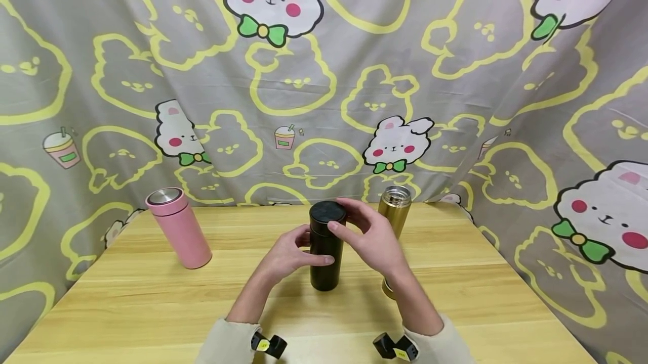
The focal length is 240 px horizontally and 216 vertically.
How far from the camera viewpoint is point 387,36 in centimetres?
52.3

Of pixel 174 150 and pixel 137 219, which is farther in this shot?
pixel 137 219

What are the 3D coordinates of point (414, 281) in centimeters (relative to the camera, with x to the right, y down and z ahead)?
(12.3, 14.8, 31.8)

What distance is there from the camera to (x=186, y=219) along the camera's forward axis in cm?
47.1

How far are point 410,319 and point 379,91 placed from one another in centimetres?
53.2

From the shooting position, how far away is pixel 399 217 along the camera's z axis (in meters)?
0.512

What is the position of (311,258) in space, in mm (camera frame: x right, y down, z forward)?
(-23, 147, 411)

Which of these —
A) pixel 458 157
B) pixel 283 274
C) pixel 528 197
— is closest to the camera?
pixel 283 274

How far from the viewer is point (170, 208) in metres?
0.443

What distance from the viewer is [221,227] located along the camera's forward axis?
65.3 cm

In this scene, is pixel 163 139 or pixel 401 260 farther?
pixel 163 139

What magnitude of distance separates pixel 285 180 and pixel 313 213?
25.7cm

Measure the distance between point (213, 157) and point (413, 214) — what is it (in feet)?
1.999

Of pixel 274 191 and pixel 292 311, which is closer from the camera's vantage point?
pixel 292 311

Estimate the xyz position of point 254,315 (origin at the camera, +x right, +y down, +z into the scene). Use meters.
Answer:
(-0.108, 0.230, 0.367)

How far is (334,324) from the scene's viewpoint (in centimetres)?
45.2

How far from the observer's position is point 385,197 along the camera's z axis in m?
0.497

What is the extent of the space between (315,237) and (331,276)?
128 millimetres

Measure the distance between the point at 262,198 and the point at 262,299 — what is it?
0.400 metres

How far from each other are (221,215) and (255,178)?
0.513 feet

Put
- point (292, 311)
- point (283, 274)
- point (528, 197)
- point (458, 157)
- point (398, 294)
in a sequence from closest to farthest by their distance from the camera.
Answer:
1. point (398, 294)
2. point (283, 274)
3. point (292, 311)
4. point (528, 197)
5. point (458, 157)

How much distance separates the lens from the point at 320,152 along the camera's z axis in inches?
26.44

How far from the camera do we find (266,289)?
387 mm
